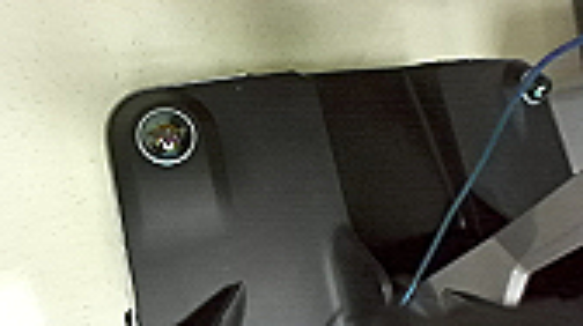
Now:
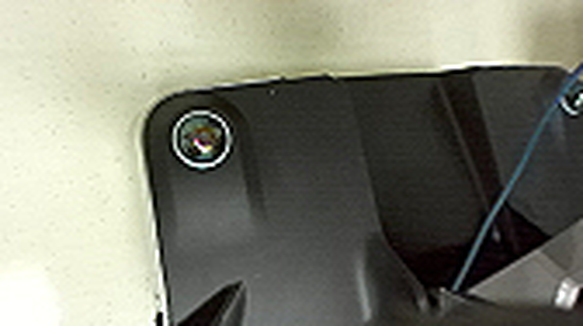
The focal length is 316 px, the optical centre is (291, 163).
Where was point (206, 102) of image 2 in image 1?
[171, 99]
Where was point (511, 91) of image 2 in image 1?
[475, 84]
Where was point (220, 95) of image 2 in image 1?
[185, 91]
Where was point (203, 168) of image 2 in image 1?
[168, 164]
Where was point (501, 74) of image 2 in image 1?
[465, 68]
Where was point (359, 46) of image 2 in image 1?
[334, 43]
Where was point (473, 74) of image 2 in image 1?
[439, 68]
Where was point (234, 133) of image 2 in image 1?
[199, 130]
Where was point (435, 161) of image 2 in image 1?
[403, 153]
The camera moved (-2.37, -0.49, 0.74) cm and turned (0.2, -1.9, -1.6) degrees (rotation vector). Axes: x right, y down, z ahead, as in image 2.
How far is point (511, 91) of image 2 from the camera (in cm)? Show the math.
In image 1: (475, 84)
Lens distortion: small
Corrected for the turn = (475, 84) rotated by (-0.2, 1.9, 1.6) degrees = (491, 89)
Shift in x = 491 - 511 = -20 px
Pixels from centre = 491 - 291 = 200 px
Depth = (focal length * move right - pixels from centre * move ahead) / shift = (316 * (-2.37) - 200 * 0.74) / (-20) = (-748.92 - 148) / (-20) = -896.92 / (-20) = 44.8 cm
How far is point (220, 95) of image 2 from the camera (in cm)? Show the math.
In image 1: (185, 91)
Lens distortion: small
Corrected for the turn = (185, 91) rotated by (-0.2, 1.9, 1.6) degrees = (199, 90)
Shift in x = 199 - 220 = -21 px
Pixels from centre = 199 - 291 = -92 px
Depth = (focal length * move right - pixels from centre * move ahead) / shift = (316 * (-2.37) - (-92) * 0.74) / (-21) = (-748.92 - (-68.08)) / (-21) = -680.84 / (-21) = 32.4 cm
